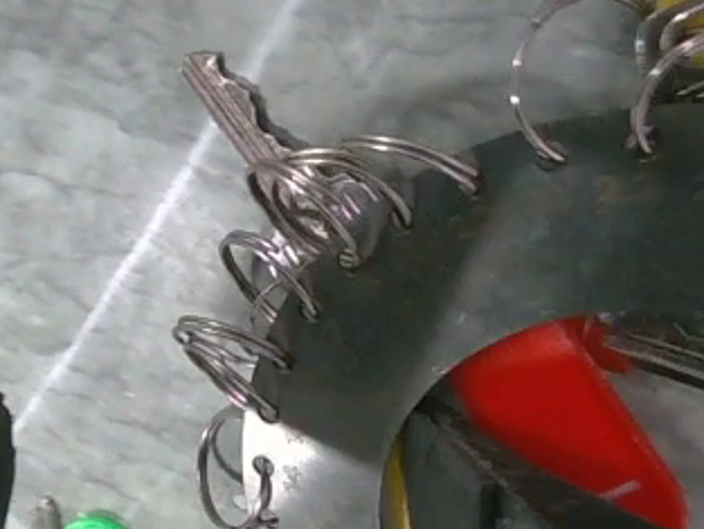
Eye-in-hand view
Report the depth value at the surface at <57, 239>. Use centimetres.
I'd say 17.8 centimetres.

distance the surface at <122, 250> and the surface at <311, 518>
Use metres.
0.070 metres

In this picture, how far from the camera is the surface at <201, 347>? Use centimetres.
It's 16.4 centimetres away.

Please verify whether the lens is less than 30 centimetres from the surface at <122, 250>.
yes

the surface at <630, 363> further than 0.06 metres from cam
yes

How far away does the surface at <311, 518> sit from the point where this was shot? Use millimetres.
Estimated at 131 millimetres.

